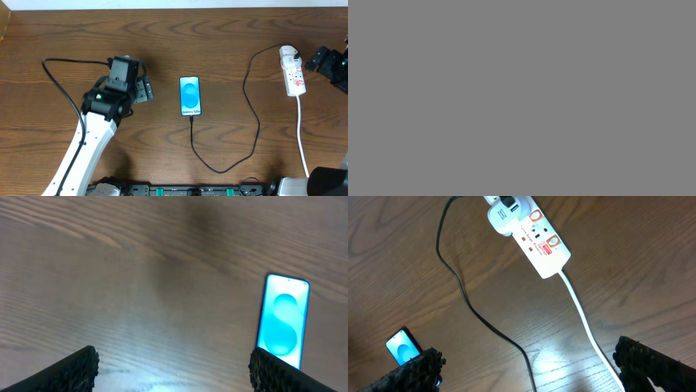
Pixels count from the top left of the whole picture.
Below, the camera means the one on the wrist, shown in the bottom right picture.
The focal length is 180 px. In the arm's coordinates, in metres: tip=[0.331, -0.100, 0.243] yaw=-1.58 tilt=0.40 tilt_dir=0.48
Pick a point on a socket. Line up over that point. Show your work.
Socket: at (535, 236)
Going straight down, the gripper lands at: (546, 301)
Offset right in the picture ≈ -0.019 m
Offset up in the picture ≈ 0.117 m
Picture right, in the arm's axes = (cos(yaw), sin(yaw)) = (cos(-1.58), sin(-1.58)) = (-0.009, -1.000)
Picture up, in the arm's axes = (-sin(yaw), cos(yaw)) = (1.000, -0.009)
Move = offset right × picture right + offset up × picture up = -0.019 × (-0.009, -1.000) + 0.117 × (1.000, -0.009) = (0.117, 0.018) m
Target = tip + move = (0.331, -0.100) + (0.117, 0.018) = (0.448, -0.082) m
Length of the move = √(0.117² + 0.018²) = 0.118 m
Lined up before the move (within 0.02 m)? 0.118 ≥ 0.02, so no
